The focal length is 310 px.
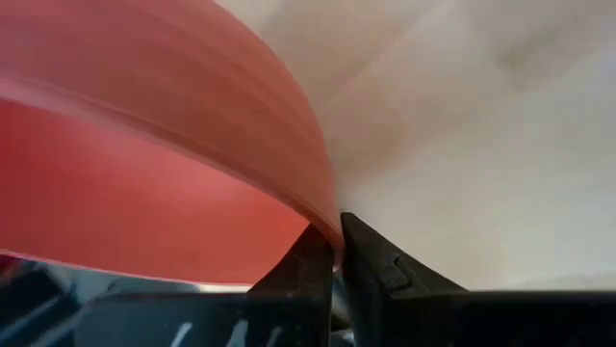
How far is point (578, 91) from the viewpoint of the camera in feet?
0.36

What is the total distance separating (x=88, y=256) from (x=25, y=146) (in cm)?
5.7

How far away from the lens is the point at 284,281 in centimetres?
6.1

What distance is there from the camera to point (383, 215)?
0.17 m

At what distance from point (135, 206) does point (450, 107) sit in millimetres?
157

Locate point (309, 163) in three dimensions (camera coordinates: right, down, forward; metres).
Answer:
(0.000, -0.004, 0.085)

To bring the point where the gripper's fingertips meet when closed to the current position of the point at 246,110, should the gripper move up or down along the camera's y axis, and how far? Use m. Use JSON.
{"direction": "up", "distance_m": 0.034}

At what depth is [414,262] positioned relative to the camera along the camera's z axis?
0.228ft

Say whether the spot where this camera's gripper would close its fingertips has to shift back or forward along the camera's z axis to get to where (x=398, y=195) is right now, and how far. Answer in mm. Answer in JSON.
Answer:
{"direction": "forward", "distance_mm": 49}

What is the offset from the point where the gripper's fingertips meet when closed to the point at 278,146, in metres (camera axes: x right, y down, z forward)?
(-0.018, -0.026, -0.034)

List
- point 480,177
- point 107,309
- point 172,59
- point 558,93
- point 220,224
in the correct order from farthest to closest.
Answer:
point 220,224 → point 480,177 → point 558,93 → point 172,59 → point 107,309

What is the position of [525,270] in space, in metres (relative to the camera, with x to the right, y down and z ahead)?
(0.101, 0.044, 0.145)

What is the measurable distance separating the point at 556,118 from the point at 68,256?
0.712 feet

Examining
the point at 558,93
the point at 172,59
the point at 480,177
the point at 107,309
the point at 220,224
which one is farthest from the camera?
the point at 220,224

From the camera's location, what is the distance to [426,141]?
141 millimetres

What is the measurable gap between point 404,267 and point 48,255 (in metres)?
0.16

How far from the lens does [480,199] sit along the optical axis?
0.460 feet

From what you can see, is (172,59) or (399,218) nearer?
(172,59)

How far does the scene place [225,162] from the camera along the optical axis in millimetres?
62

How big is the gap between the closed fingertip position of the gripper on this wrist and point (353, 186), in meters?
0.06

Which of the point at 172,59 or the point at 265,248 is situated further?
the point at 265,248

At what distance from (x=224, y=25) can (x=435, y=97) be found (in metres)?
0.09

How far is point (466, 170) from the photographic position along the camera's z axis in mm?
138

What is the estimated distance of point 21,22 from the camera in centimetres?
5.2

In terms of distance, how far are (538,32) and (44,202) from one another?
213mm

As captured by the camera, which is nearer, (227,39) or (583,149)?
(227,39)

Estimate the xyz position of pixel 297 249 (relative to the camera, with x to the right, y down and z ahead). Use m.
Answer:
(-0.003, 0.018, 0.076)
